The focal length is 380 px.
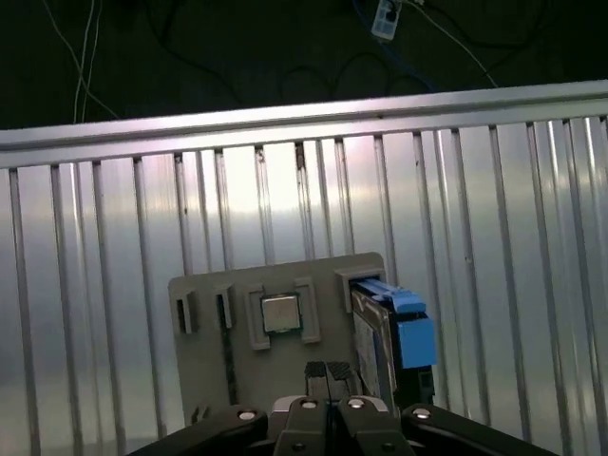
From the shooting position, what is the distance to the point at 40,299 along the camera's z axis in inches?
14.11

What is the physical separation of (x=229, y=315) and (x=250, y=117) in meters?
0.192

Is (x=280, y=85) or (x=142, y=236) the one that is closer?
(x=142, y=236)

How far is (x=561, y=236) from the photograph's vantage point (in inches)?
15.15

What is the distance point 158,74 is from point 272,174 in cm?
104.5

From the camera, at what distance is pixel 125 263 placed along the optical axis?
0.364m

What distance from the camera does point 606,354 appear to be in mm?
380

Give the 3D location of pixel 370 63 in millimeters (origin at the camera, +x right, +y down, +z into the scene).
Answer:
(226, -563, 1238)

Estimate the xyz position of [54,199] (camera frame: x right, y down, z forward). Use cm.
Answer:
(-24.2, -3.4, 36.4)

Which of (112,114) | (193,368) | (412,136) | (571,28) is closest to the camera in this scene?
(193,368)

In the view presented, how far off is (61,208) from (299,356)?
0.895ft

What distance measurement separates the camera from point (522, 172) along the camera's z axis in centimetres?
38.4

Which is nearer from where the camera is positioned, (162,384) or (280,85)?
(162,384)

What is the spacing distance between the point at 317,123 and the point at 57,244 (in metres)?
0.281

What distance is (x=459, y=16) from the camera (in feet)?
4.140

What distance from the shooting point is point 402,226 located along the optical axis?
377mm

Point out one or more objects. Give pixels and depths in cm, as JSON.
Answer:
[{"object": "chip", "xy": [280, 314], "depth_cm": 34.7}, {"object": "disk", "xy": [394, 332], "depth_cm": 21.5}]

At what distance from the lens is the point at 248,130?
376mm
